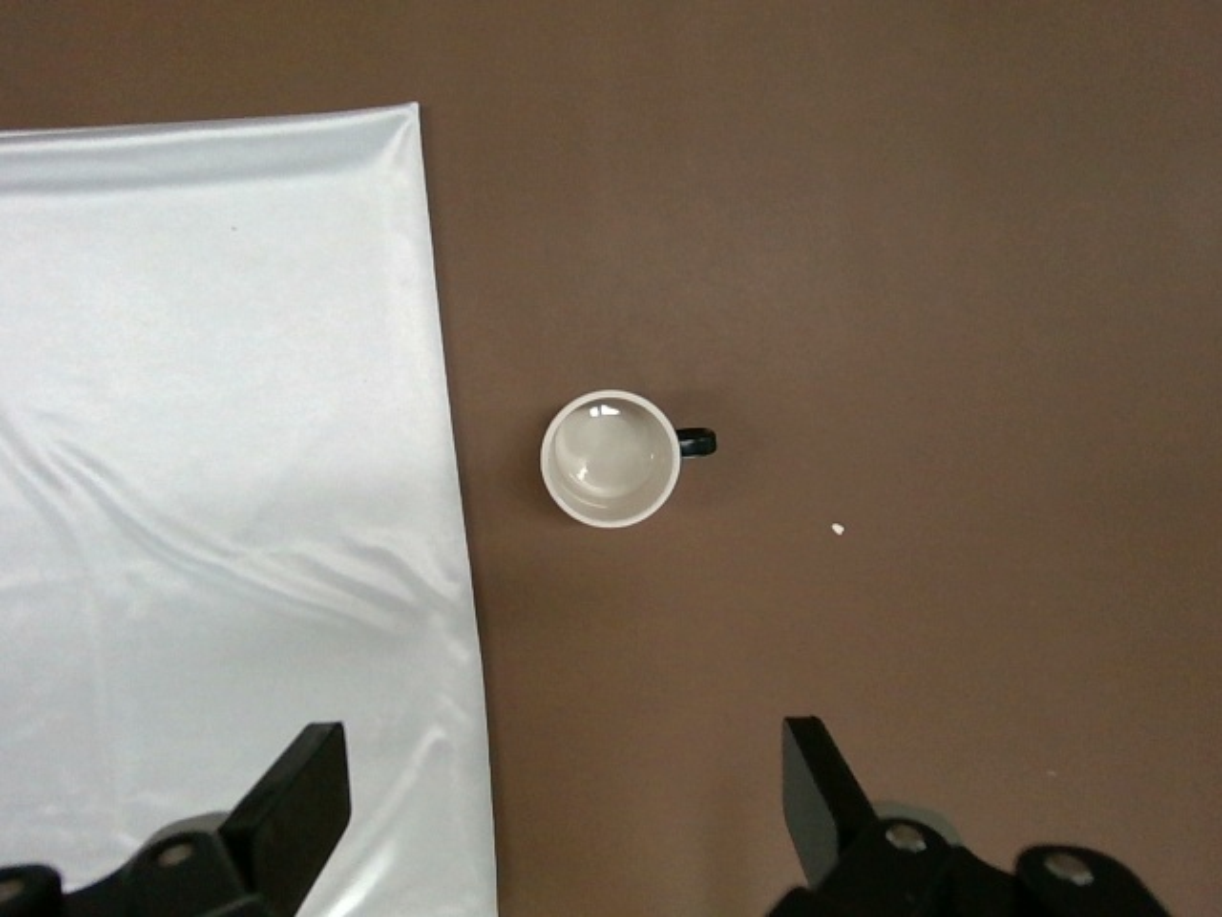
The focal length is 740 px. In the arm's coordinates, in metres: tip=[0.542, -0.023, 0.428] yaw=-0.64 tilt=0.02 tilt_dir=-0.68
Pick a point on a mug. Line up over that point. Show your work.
Mug: pixel (613, 453)
Spot straight below the gripper: (587, 474)
Gap right in the image ≈ 0.020 m
Gap up in the image ≈ 0.016 m
Image right, in the arm's axes = (cos(yaw), sin(yaw)) = (cos(-0.64), sin(-0.64)) = (0.802, -0.597)
Image up, in the arm's axes = (-sin(yaw), cos(yaw)) = (0.597, 0.802)
Move = gap right × image right + gap up × image up = 0.020 × (0.802, -0.597) + 0.016 × (0.597, 0.802) = (0.026, 0.001) m
Goal = tip + move = (0.542, -0.023) + (0.026, 0.001) = (0.568, -0.022) m
Distance to move = √(0.026² + 0.001²) = 0.026 m
Lined up before the move (within 0.02 m)? 0.026 ≥ 0.02, so no
